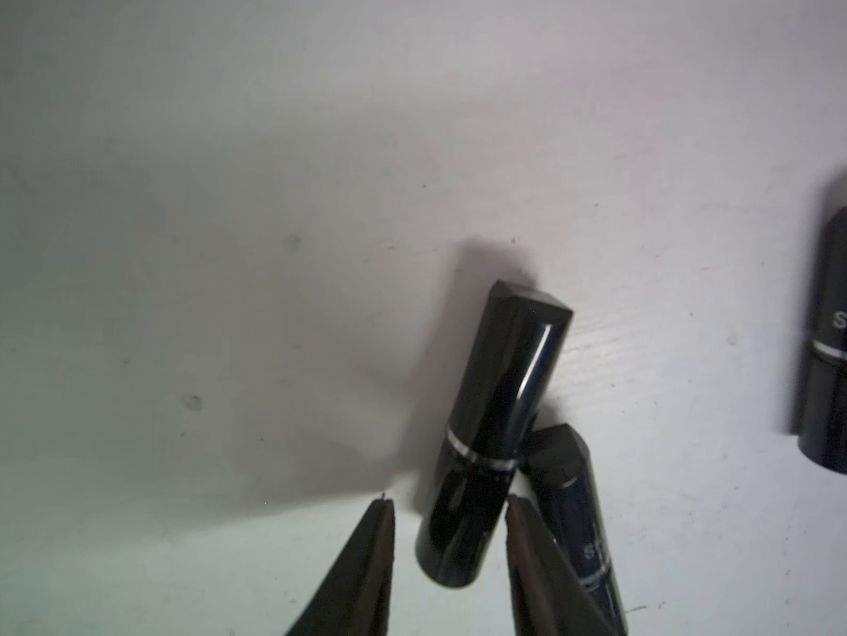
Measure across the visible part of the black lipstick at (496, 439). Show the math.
Real size ≈ 1.8 cm
Opposite edges: (448, 424), (522, 448)
Size in pixels = √((522 - 448)² + (448 - 424)²) = 78 px
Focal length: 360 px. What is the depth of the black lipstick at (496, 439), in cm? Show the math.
Distance from the camera = focal length × real size / size in pixels = 360 × 1.8 / 78 = 8.3 cm
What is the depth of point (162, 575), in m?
0.101
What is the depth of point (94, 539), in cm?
9.5
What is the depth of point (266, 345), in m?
0.086
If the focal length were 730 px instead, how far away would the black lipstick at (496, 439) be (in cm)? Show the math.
Distance from the camera = focal length × real size / size in pixels = 730 × 1.8 / 78 = 16.8 cm
